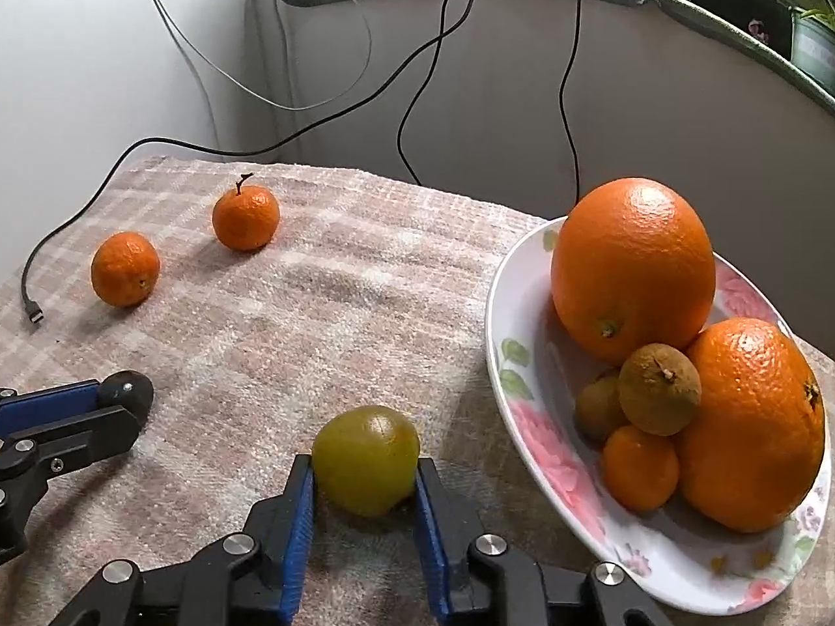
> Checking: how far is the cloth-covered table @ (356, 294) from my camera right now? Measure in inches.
Approximately 7.1 in.
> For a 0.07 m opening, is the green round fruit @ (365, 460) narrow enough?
Yep.
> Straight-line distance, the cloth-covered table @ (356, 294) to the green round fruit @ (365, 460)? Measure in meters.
Approximately 0.095 m.
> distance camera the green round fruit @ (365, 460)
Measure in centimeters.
Approximately 10.6 cm.
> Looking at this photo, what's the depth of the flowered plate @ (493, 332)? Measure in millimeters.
Approximately 121 mm.
